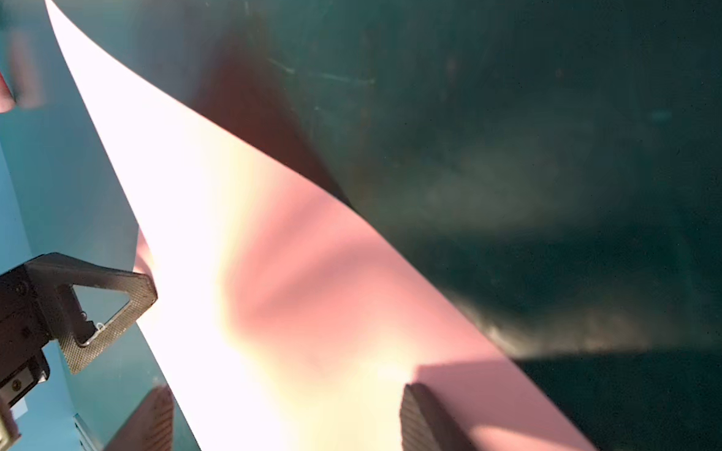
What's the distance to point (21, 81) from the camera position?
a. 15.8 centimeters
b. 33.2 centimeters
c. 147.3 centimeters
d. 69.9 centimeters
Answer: b.
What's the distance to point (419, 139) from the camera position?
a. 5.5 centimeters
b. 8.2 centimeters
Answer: b.
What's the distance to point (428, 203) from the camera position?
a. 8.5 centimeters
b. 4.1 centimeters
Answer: a.
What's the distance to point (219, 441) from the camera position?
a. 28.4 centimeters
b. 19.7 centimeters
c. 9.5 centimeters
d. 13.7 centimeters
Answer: b.
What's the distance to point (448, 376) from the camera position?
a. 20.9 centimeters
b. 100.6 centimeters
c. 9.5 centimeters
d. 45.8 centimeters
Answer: c.
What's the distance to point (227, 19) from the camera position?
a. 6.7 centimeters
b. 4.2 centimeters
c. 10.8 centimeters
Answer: c.
